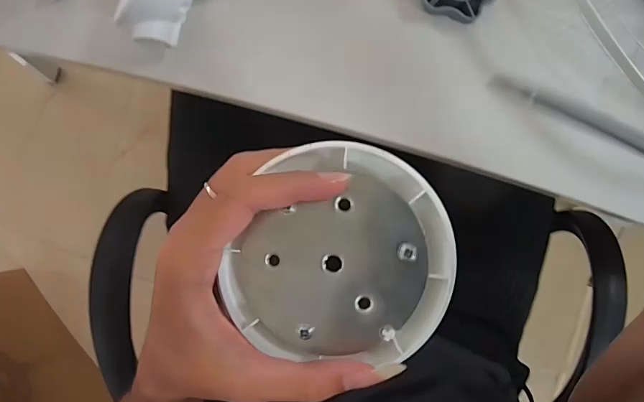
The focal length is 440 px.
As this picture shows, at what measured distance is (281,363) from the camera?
176mm

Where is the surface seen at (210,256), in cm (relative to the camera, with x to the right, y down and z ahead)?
(-4.6, 2.3, 17.8)

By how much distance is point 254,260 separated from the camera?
0.644ft

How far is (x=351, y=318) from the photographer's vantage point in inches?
7.45

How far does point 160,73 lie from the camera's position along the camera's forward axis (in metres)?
0.34

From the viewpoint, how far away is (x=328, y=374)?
17.0 centimetres

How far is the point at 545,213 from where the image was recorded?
0.50 m

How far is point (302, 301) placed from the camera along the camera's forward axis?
193 mm

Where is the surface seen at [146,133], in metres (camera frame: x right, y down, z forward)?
(-0.482, -0.184, 1.137)

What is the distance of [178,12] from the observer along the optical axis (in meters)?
0.31

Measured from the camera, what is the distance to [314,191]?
7.12 inches

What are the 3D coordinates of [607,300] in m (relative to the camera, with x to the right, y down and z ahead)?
(0.338, 0.121, 0.435)
